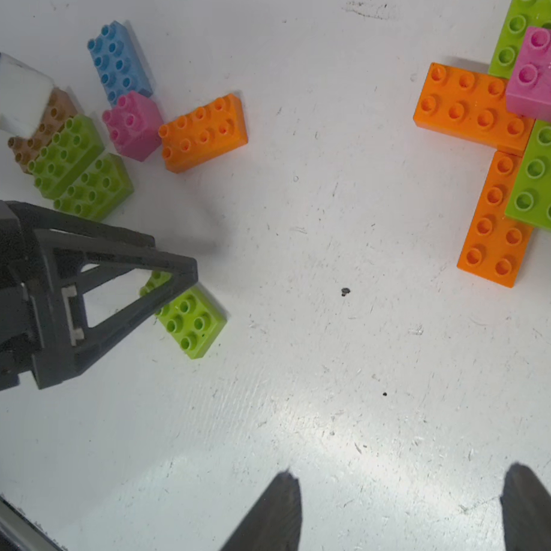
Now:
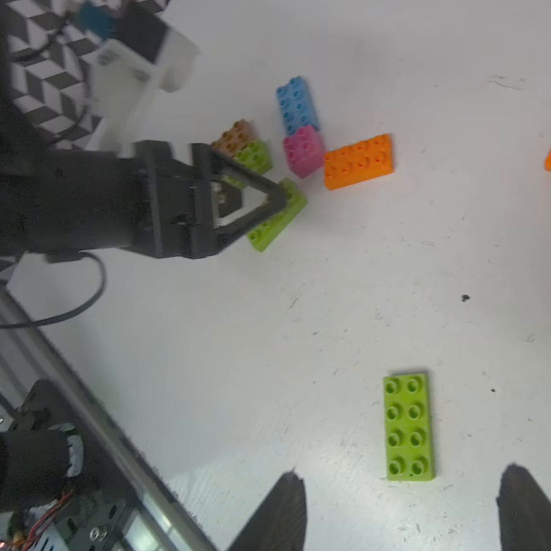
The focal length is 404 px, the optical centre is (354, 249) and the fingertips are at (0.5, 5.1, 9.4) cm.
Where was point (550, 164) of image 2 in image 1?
[419, 120]
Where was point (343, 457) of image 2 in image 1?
[236, 487]
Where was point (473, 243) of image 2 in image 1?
[346, 224]
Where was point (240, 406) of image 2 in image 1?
[118, 443]
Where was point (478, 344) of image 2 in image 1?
[364, 344]
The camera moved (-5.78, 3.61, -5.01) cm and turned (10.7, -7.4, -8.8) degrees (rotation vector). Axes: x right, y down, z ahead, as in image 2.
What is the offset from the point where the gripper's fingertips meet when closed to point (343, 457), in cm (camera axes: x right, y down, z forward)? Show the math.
Match in image 1: (236, 487)
Lens distortion: small
With the camera's turn undone = (236, 487) rotated by (-10.7, 7.4, 8.8) degrees = (235, 570)
Disparity in y = 570 - 457 = 113 px
Pixels from centre = 570 - 249 = 321 px
Depth = (focal length * move down - pixels from centre * move ahead) / disparity = (404 * 3.61 - 321 * (-5.01)) / 113 = (1458.44 - (-1608.21)) / 113 = 3066.65 / 113 = 27.1 cm
Right of the camera ≈ -0.8 cm
Down from the camera ≈ 13.1 cm
Offset = (right, down, depth) - fingertips = (-0.8, 13.1, 27.1) - (0.5, 5.1, 9.4) = (-1.3, 8.0, 17.7) cm
Is that point where the fingertips would close? no
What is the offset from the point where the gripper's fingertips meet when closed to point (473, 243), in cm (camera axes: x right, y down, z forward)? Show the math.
Match in image 1: (346, 224)
Lens distortion: small
With the camera's turn undone = (346, 224) rotated by (-10.7, 7.4, 8.8) degrees = (397, 303)
Disparity in x = 397 - 473 = -76 px
Pixels from centre = 397 - 354 = 43 px
Depth = (focal length * move right - pixels from centre * move ahead) / disparity = (404 * (-5.78) - 43 * (-5.01)) / (-76) = (-2335.12 - (-215.43)) / (-76) = -2119.69 / (-76) = 27.9 cm
Right of the camera = (x - centre x) * depth / focal length = (473 - 354) * 27.9 / 404 = 8.2 cm
Down from the camera = (y - centre y) * depth / focal length = (243 - 249) * 27.9 / 404 = -0.4 cm
Offset = (right, down, depth) - fingertips = (8.2, -0.4, 27.9) - (0.5, 5.1, 9.4) = (7.7, -5.5, 18.5) cm
Is that point where the fingertips would close? no
